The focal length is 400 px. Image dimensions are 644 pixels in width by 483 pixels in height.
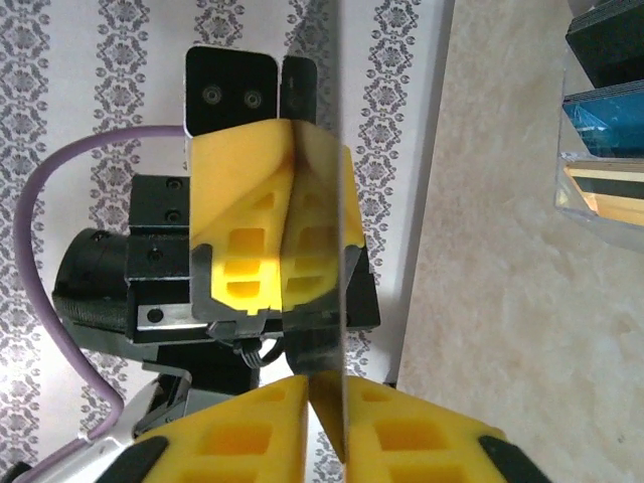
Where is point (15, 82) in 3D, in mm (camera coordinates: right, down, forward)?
(-437, -233, 558)

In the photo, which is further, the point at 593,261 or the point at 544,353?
the point at 544,353

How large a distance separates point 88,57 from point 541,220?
62.7 cm

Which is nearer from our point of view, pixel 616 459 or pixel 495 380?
pixel 616 459

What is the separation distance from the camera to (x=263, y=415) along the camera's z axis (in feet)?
0.234

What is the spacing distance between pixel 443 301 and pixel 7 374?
65.8 centimetres

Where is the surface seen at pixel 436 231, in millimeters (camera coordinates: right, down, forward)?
(156, -19, 543)

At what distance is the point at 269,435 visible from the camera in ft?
0.224

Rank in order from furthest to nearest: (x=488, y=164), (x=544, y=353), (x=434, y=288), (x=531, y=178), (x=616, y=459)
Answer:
(x=434, y=288) > (x=488, y=164) > (x=531, y=178) > (x=544, y=353) > (x=616, y=459)

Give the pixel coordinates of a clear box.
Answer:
[580, 207]

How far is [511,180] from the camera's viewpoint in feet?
1.242

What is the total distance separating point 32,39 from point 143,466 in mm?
706

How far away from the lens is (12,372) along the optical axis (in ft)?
1.979

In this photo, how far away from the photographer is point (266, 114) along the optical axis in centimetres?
18.4

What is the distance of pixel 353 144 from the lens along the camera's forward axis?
63.4cm

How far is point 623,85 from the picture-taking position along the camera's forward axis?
0.190 m

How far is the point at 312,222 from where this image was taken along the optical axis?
87mm

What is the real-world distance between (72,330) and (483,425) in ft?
0.804
